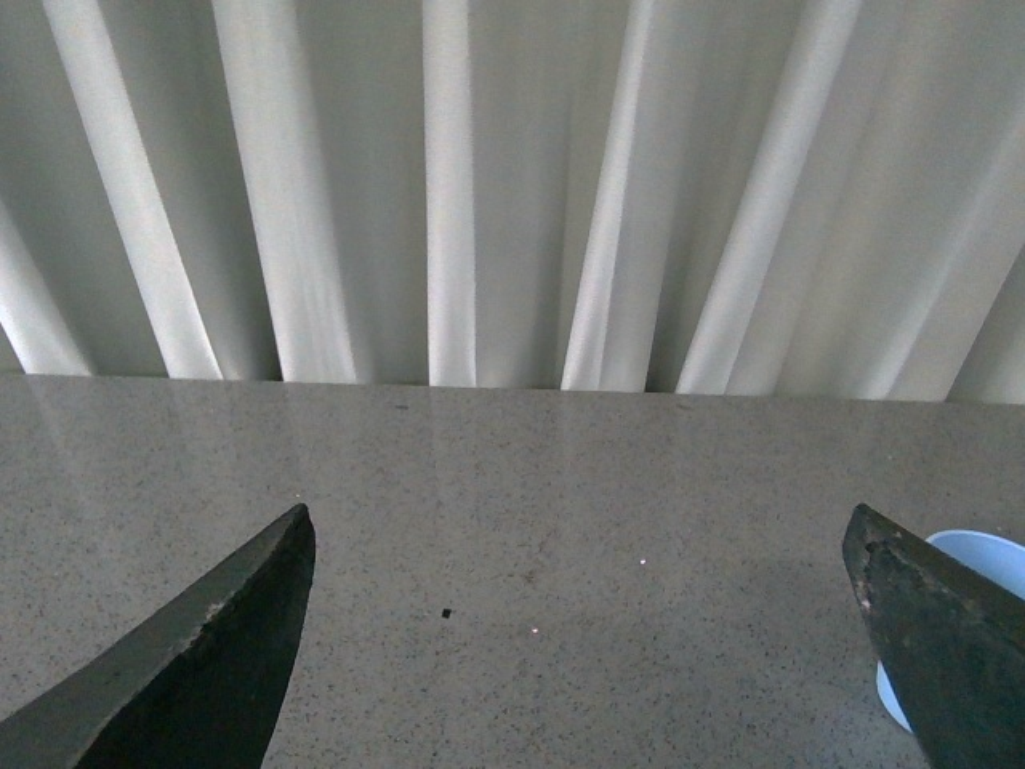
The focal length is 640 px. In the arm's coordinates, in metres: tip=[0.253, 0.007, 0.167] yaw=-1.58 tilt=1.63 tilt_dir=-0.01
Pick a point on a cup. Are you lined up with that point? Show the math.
Cup: pixel (995, 556)
Where the gripper would land if it went straight down: below the picture
Offset right in the picture ≈ 0.252 m
Offset up in the picture ≈ 0.179 m
Picture right, in the arm's axes = (cos(yaw), sin(yaw)) = (cos(-1.58), sin(-1.58)) = (-0.009, -1.000)
Picture up, in the arm's axes = (-sin(yaw), cos(yaw)) = (1.000, -0.009)
Move = offset right × picture right + offset up × picture up = 0.252 × (-0.009, -1.000) + 0.179 × (1.000, -0.009) = (0.177, -0.254) m
Target = tip + move = (0.253, 0.007) + (0.177, -0.254) = (0.430, -0.247) m
Length of the move = √(0.177² + (-0.254)²) = 0.310 m
Lined up (within 0.02 m)? 0.310 ≥ 0.02, so no
